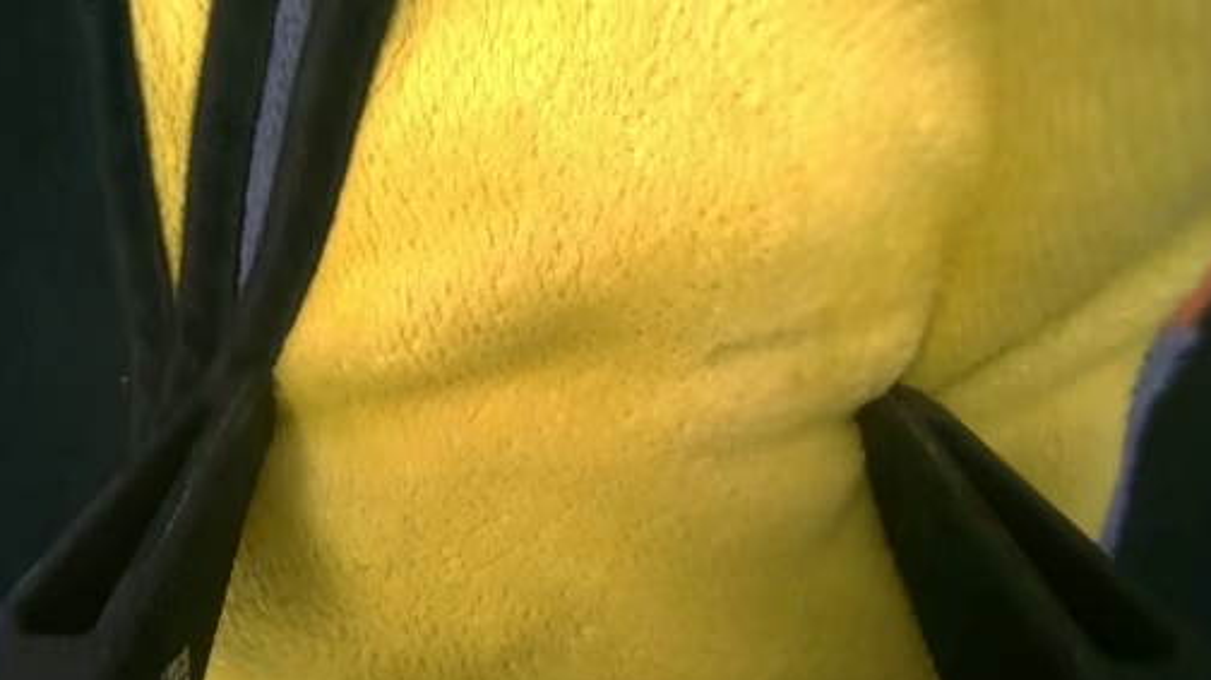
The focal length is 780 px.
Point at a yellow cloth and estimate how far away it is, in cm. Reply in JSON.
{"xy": [722, 212], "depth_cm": 10.3}
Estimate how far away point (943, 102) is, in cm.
10.0
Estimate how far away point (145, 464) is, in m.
0.10
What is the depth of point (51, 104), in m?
0.16
